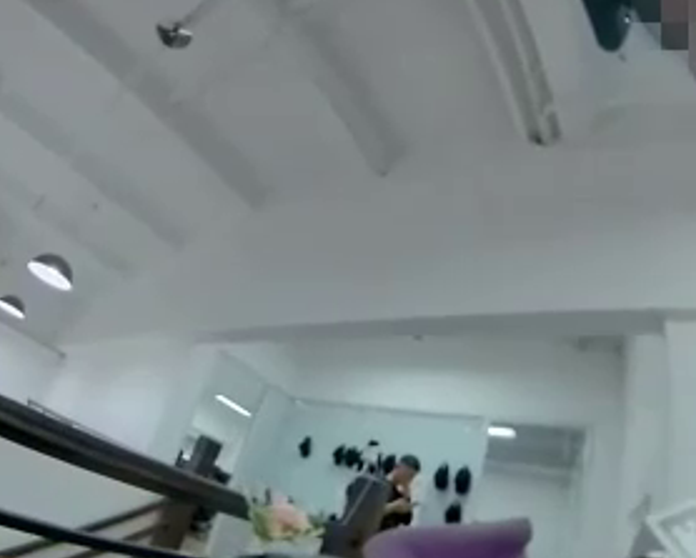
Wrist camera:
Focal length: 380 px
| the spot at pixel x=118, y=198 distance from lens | 157 in |
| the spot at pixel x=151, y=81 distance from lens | 124 in |
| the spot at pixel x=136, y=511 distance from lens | 75 in |
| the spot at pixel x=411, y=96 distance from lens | 121 in |
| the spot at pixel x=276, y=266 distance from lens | 132 in |
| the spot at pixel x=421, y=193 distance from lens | 123 in |
